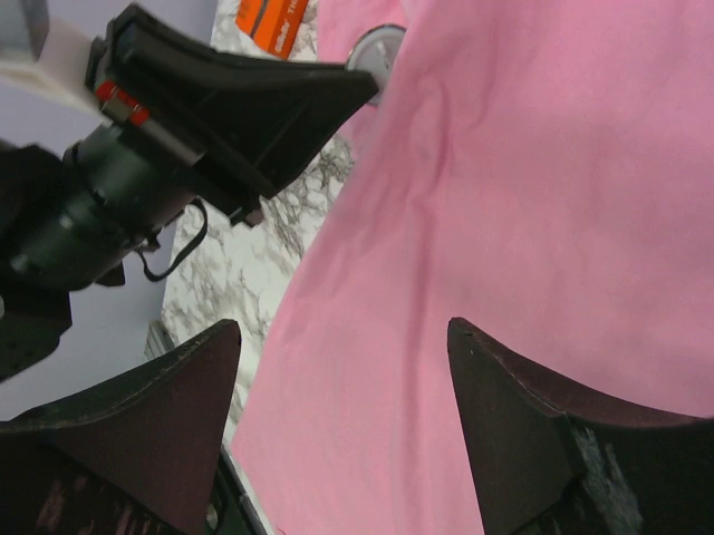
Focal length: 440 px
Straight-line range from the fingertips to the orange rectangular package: 394 millimetres.
